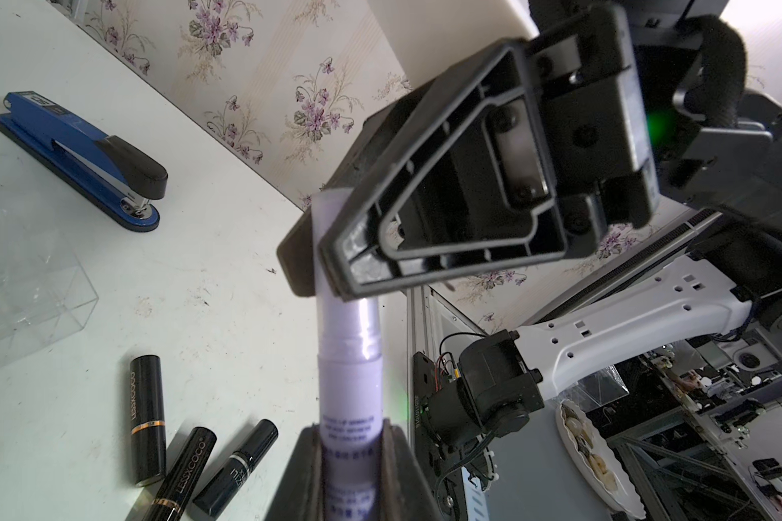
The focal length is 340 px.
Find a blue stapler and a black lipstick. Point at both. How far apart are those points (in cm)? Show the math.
Blue stapler: at (119, 178), depth ≈ 31.6 cm
Black lipstick: at (230, 478), depth ≈ 24.1 cm
Offset in the image plane ≈ 25.0 cm
Depth offset = 31.6 − 24.1 = 7.5 cm
Total distance = √(offset in the image plane² + depth offset²) = √(25.0² + 7.5²) = 26.1 cm
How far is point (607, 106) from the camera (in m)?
0.101
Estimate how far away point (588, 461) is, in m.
0.668
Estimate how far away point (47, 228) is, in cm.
28.5
